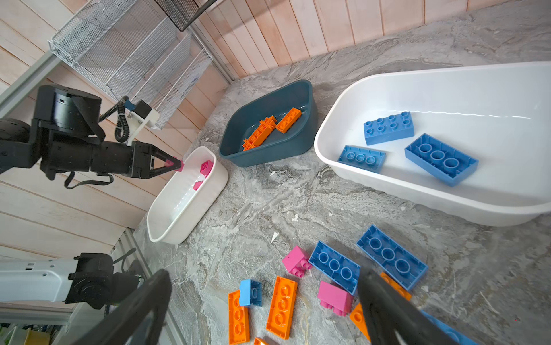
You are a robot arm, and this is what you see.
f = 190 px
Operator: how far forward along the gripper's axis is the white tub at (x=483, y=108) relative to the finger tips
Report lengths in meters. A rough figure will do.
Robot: 0.19 m.
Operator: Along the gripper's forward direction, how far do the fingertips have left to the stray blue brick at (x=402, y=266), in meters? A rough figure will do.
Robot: 0.08 m.
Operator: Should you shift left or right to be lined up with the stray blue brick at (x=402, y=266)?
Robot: Right.
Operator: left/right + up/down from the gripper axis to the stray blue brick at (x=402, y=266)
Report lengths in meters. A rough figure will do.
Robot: 0.16 m right and 0.10 m down.
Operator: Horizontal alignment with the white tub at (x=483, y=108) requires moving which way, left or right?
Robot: Right.
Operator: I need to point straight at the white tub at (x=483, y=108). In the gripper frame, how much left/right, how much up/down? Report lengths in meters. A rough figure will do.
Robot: 0.28 m right and 0.04 m up.
